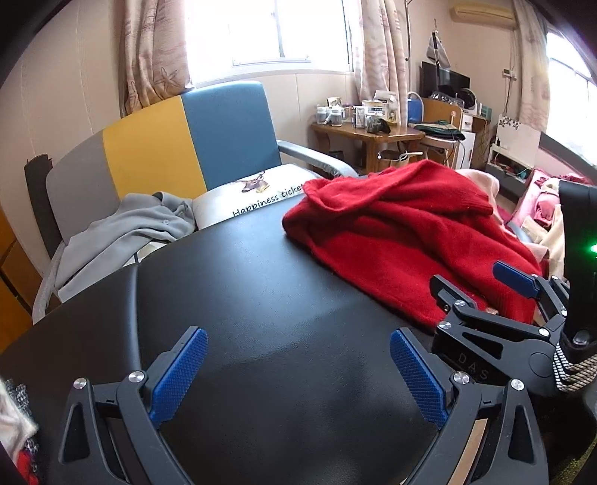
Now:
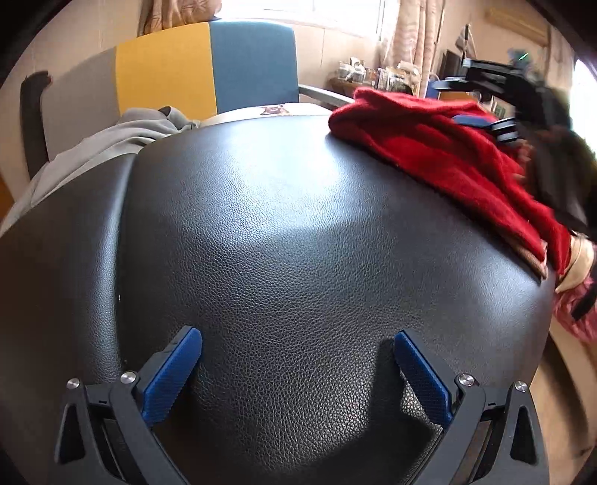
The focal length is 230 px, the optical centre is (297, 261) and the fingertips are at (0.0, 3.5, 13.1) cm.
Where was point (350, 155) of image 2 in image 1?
[300, 259]
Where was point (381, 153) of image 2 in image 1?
[322, 259]
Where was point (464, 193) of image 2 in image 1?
[390, 294]
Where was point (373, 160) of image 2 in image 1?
[317, 265]
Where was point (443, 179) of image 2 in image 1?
[374, 280]
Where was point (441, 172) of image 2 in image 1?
[374, 273]
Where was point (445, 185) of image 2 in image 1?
[374, 289]
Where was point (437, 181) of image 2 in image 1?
[368, 284]
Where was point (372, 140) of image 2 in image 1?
[315, 246]
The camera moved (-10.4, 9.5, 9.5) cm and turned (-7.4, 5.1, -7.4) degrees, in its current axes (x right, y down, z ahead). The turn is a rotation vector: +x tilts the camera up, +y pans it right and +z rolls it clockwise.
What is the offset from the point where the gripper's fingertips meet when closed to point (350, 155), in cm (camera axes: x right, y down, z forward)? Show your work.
Same point in image 1: (300, 259)
Lens distortion: too large to triangulate
Depth ≈ 26.4 cm
Right of the camera ≈ 6.6 cm
Down from the camera ≈ -13.5 cm
From the fingertips = (right, down, depth) − fingertips = (6.6, -13.5, 26.4) − (0.0, 3.5, 13.1) = (6.6, -17.0, 13.3) cm
Would the fingertips close on that exact spot? no
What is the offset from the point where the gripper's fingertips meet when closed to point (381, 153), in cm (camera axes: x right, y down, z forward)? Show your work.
Same point in image 1: (322, 259)
Lens distortion: too large to triangulate
Depth ≈ 26.4 cm
Right of the camera ≈ 11.0 cm
Down from the camera ≈ -14.2 cm
From the fingertips = (right, down, depth) − fingertips = (11.0, -14.2, 26.4) − (0.0, 3.5, 13.1) = (11.0, -17.7, 13.3) cm
Would the fingertips close on that exact spot? no
